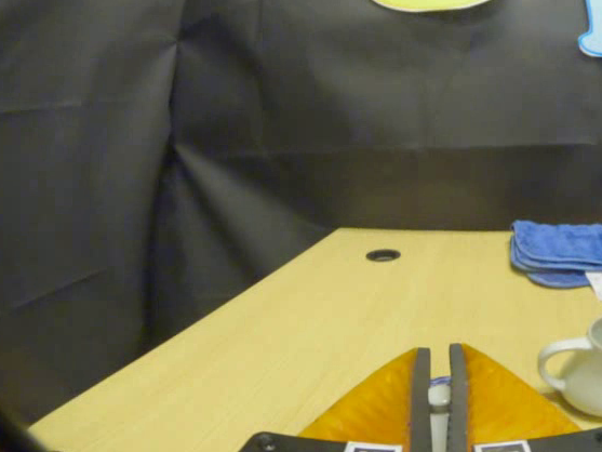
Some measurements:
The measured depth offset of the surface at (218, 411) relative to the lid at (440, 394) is 154 mm.
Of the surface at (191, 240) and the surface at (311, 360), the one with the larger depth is the surface at (191, 240).
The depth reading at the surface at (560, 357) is 223 mm.
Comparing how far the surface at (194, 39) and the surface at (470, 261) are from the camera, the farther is the surface at (194, 39).
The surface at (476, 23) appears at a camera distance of 481 mm.
